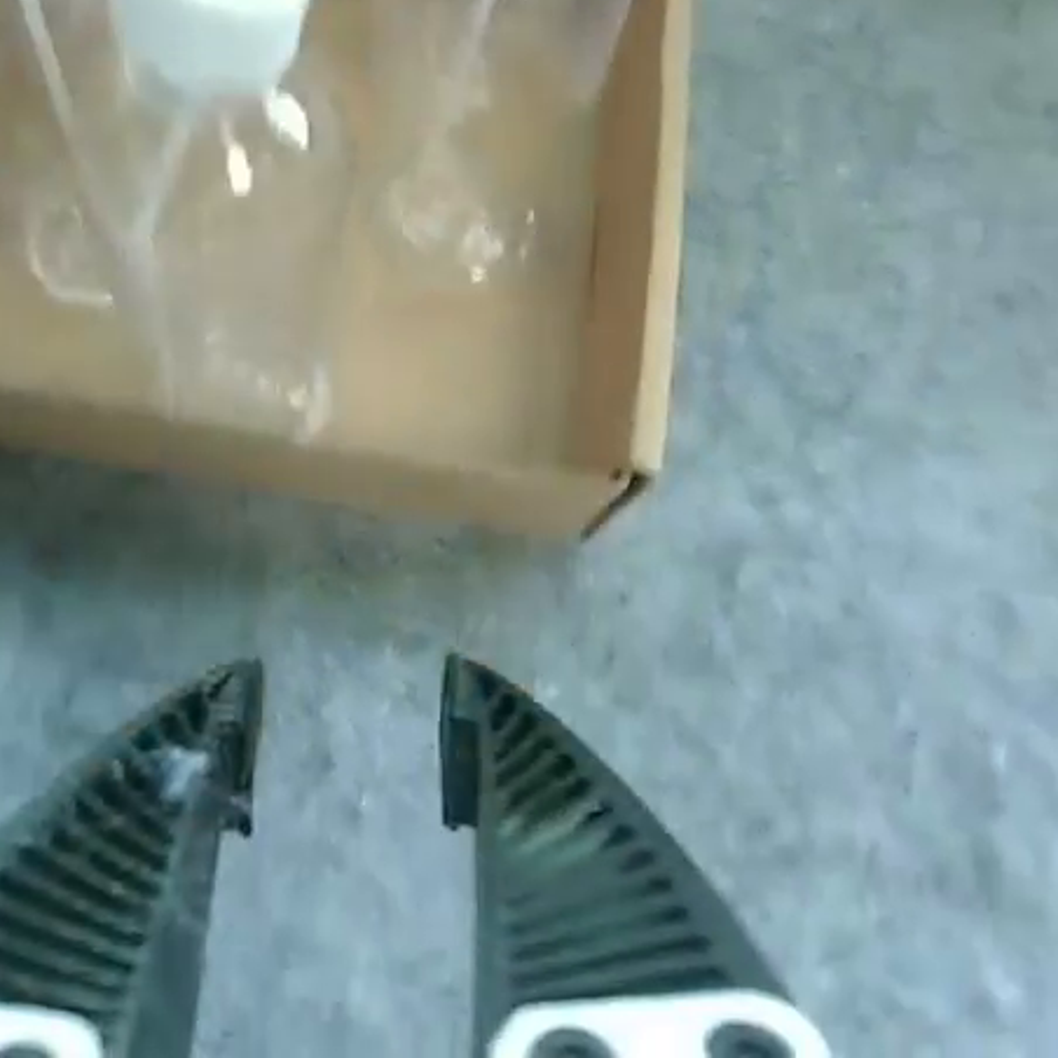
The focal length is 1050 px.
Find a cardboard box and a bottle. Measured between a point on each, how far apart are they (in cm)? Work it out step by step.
Cardboard box: at (516, 415), depth ≈ 23.2 cm
Bottle: at (499, 108), depth ≈ 26.1 cm
Difference in the image plane ≈ 7.8 cm
Depth difference = 26.1 − 23.2 = 2.9 cm
Straight-line distance = √(difference in the image plane² + depth difference²) = √(7.8² + 2.9²) = 8.3 cm
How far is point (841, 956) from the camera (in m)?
0.198
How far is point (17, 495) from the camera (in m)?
0.219
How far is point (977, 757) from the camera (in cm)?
21.2
